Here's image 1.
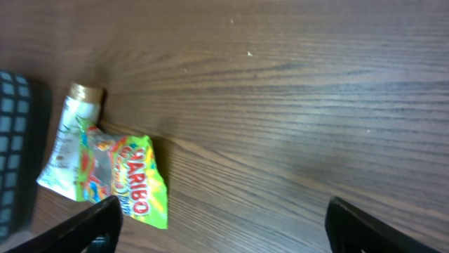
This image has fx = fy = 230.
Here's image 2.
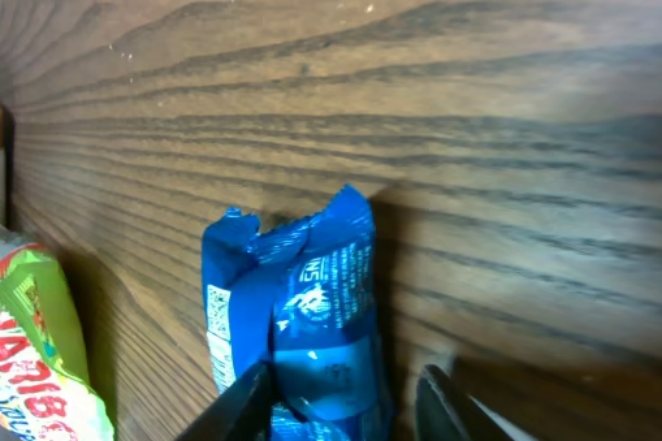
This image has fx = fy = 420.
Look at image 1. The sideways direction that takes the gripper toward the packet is left.
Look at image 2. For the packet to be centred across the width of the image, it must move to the right.
